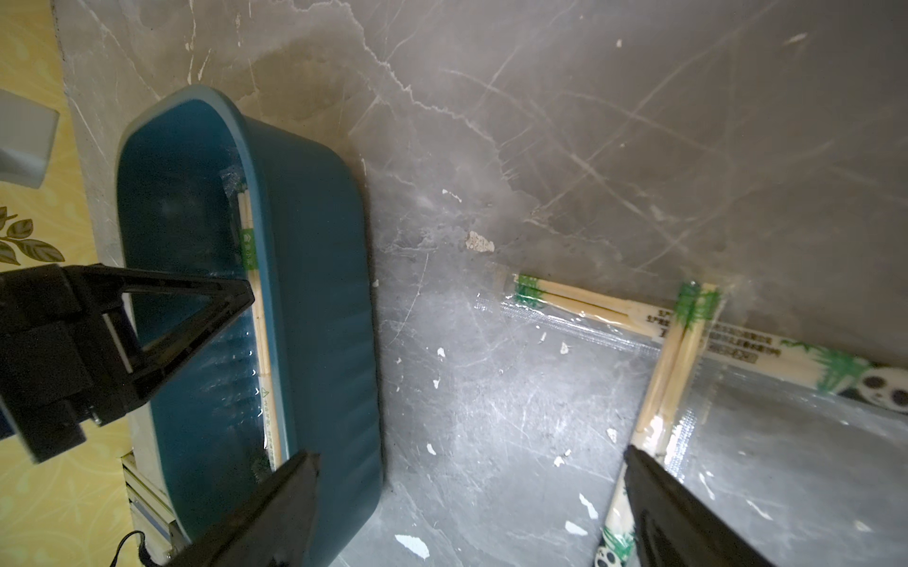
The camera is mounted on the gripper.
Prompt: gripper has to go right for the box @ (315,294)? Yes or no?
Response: no

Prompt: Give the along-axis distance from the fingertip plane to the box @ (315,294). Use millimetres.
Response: approximately 64 mm

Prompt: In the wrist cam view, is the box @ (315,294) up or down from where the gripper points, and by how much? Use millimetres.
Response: up: 20 mm

